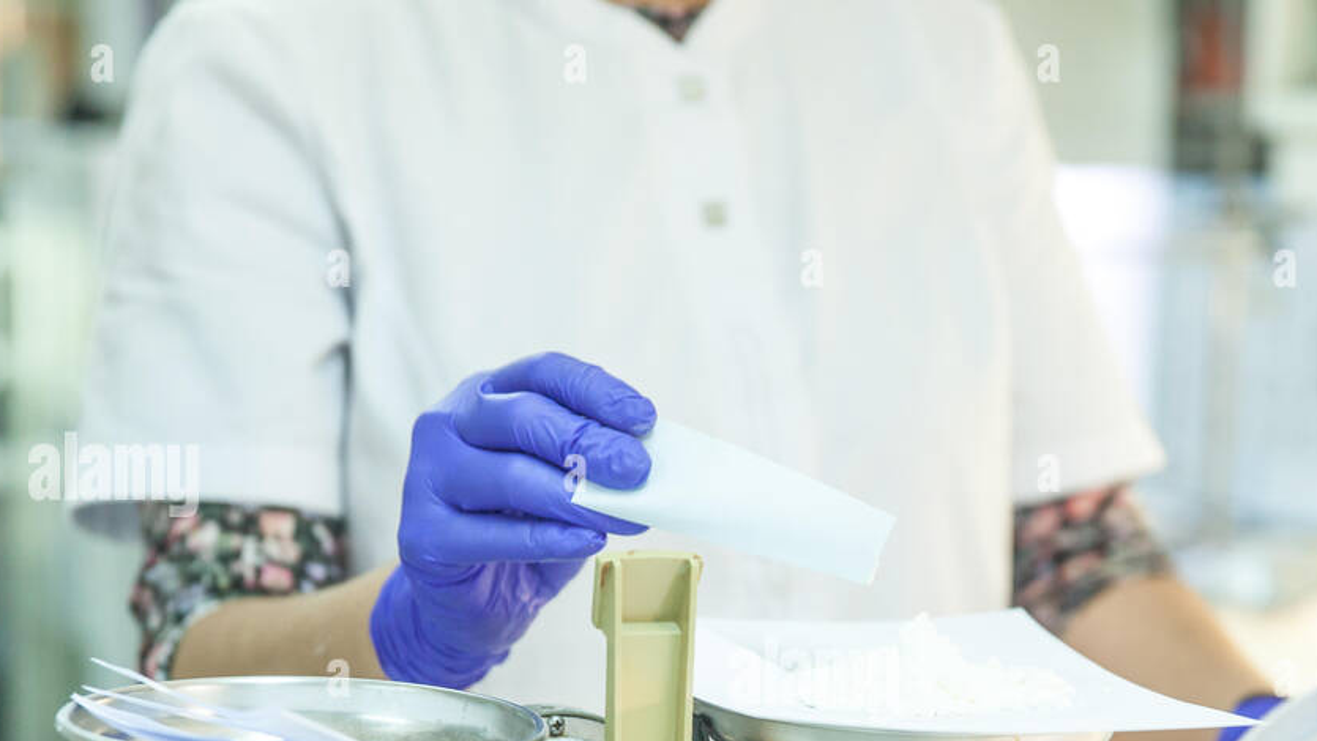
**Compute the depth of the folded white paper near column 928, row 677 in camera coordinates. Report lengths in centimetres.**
114.1 cm.

